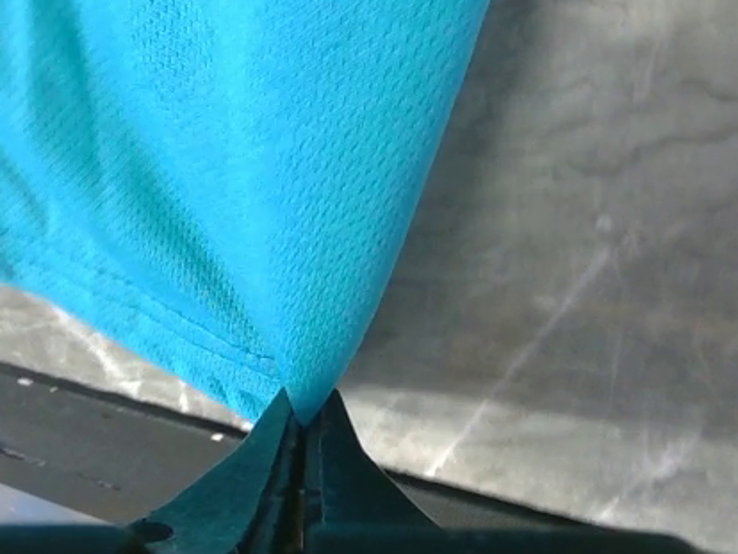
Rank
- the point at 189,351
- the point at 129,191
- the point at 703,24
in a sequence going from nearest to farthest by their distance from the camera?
the point at 703,24
the point at 129,191
the point at 189,351

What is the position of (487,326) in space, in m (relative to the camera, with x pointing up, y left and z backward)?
(-0.009, -0.021, -0.126)

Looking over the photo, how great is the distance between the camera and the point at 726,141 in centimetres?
8.6

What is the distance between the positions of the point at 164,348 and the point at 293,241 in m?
0.067

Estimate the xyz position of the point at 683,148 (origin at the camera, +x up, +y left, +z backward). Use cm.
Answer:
(1.6, -3.9, -8.8)

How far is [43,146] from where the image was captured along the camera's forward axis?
12.1 centimetres

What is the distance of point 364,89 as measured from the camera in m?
0.090

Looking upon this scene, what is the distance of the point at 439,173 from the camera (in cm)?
10.5

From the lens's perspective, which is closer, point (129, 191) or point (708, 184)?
point (708, 184)

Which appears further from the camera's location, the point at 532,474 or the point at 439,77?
the point at 532,474

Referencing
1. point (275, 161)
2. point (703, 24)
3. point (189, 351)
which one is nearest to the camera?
point (703, 24)

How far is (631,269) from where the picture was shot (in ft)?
0.344

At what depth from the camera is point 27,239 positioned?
151 millimetres

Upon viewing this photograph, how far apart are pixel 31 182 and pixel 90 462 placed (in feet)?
0.540

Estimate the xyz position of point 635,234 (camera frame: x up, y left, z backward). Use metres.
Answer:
(0.006, -0.037, -0.100)

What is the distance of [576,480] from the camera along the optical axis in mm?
152

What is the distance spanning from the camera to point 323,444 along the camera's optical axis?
0.106 metres

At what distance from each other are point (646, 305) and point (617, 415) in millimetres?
31

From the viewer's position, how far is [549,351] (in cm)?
12.5

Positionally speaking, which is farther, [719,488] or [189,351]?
[189,351]

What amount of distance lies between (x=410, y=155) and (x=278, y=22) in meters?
0.024

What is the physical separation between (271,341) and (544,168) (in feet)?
0.190

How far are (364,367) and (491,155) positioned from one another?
0.065m
